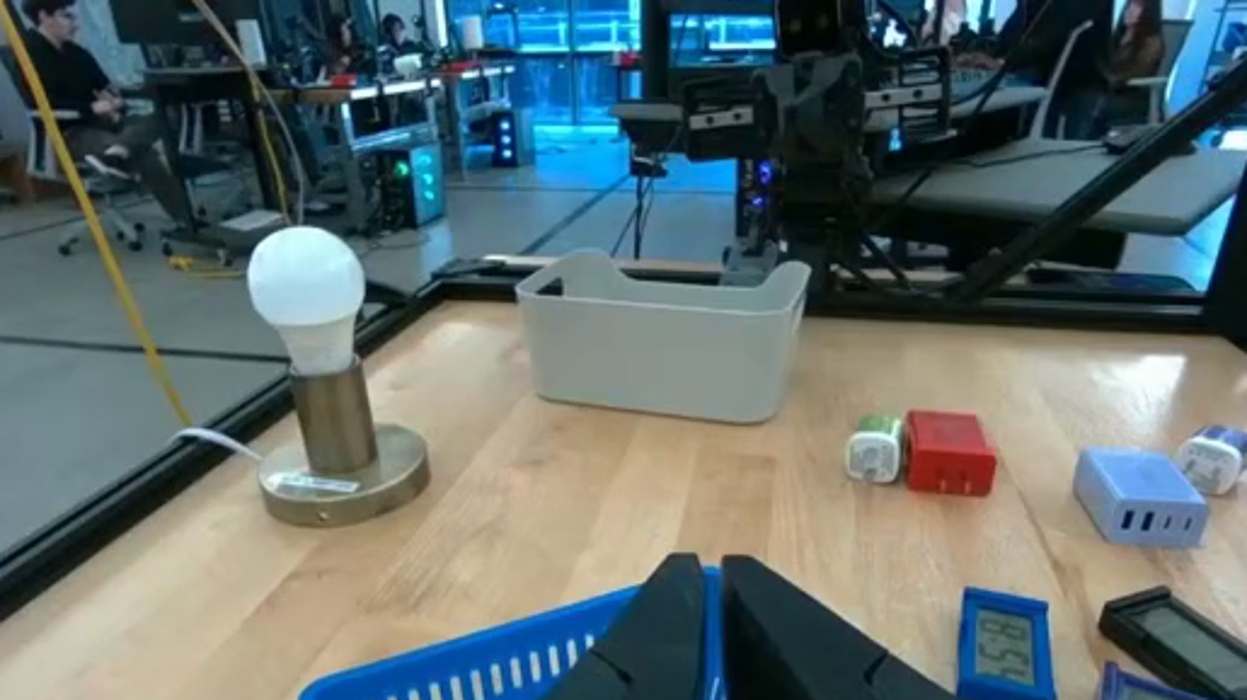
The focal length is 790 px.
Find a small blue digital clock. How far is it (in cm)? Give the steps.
Position in the image: (1006, 643)
Edges: (961, 654), (1050, 658)
Apparent size = √((1050 - 961)² + (658 - 654)²) = 89 px
Physical size ≈ 3.6 cm
Depth = focal length × physical size / apparent size = 790 × 3.6 / 89 = 32.0 cm
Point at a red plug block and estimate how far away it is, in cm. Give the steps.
Position in the image: (952, 461)
Edges: (911, 450), (994, 456)
Apparent size = √((994 - 911)² + (456 - 450)²) = 83 px
Physical size ≈ 4.5 cm
Depth = focal length × physical size / apparent size = 790 × 4.5 / 83 = 42.8 cm
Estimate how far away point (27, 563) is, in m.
0.382
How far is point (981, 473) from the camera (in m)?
0.445
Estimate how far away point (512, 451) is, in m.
0.514
